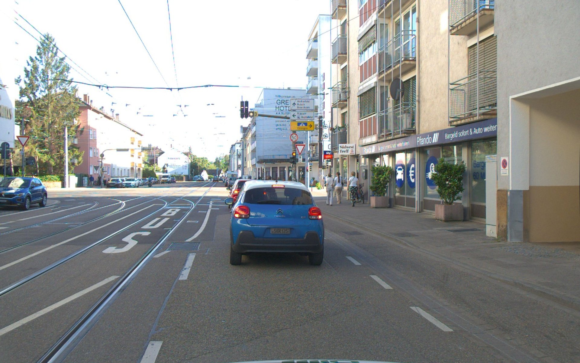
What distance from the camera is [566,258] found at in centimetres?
876

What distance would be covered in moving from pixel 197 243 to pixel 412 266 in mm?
5318

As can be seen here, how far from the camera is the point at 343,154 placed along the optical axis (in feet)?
94.3

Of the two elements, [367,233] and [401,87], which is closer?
[367,233]

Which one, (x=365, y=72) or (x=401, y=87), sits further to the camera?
(x=365, y=72)

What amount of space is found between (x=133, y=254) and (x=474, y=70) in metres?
11.4

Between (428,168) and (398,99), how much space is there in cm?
298

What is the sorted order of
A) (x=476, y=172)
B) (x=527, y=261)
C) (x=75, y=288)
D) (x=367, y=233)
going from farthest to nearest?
1. (x=476, y=172)
2. (x=367, y=233)
3. (x=527, y=261)
4. (x=75, y=288)

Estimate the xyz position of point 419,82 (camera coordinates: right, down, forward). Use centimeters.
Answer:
(495, -364, 1936)

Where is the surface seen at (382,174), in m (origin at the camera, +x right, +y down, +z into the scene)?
(4.06, -0.17, 22.44)

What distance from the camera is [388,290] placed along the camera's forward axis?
272 inches

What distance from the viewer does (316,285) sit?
7.27 m

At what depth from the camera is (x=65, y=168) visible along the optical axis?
67.4 metres

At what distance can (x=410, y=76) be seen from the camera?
20.4m

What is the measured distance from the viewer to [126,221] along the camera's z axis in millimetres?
17354

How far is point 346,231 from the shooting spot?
14684 mm

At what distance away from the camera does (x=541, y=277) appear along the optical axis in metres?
7.42

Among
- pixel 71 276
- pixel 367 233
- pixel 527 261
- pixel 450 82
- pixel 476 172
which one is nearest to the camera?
pixel 71 276

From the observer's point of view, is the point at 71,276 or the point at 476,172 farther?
the point at 476,172

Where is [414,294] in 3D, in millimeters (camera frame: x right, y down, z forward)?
(1662, 1529, 6776)

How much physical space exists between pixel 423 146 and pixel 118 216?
12209 mm

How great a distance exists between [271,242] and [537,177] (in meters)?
6.56

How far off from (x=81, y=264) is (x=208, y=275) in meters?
2.48
